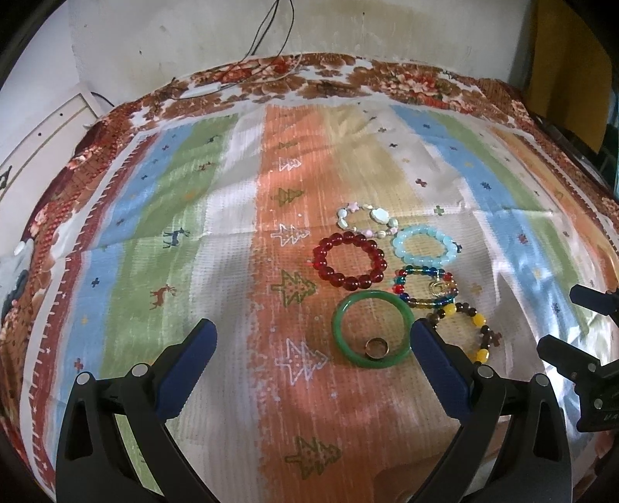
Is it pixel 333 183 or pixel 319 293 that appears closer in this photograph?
pixel 319 293

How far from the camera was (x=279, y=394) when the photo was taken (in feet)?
0.527

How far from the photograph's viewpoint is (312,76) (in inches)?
23.95

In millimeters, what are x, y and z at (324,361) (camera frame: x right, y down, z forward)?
(8, 86, 179)

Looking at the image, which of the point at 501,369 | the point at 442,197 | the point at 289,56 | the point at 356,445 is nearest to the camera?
the point at 356,445

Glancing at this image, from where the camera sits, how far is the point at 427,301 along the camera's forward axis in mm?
207

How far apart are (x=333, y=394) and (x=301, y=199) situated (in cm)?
22.3

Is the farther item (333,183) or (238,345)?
(333,183)

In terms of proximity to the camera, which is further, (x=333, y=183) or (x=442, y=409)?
(x=333, y=183)

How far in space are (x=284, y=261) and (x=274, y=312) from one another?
0.056 meters

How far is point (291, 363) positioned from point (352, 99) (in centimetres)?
61.4

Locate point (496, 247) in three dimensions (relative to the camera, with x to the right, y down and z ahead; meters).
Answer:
(0.238, -0.011, 0.242)

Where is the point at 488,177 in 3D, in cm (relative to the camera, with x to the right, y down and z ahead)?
(32.0, -14.3, 33.3)

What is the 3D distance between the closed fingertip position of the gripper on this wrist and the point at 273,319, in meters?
0.081

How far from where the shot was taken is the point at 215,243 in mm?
251

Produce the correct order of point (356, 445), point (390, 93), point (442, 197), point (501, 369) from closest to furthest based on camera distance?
point (356, 445), point (501, 369), point (442, 197), point (390, 93)

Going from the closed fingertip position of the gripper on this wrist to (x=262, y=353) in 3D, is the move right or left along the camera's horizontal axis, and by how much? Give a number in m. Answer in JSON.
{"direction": "left", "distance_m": 0.042}

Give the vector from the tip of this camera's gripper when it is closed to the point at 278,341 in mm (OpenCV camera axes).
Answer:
(-29, 37, 58)

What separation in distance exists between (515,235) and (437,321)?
0.698 ft

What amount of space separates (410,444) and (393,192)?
28.5 cm

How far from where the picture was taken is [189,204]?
289 millimetres

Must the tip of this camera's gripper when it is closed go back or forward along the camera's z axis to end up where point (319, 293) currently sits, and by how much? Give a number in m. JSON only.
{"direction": "forward", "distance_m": 0.087}

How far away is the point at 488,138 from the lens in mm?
458

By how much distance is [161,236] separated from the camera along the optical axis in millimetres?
256

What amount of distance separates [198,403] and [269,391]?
62 mm

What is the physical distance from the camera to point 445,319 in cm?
19.7

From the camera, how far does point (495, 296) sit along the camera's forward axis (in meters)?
0.205
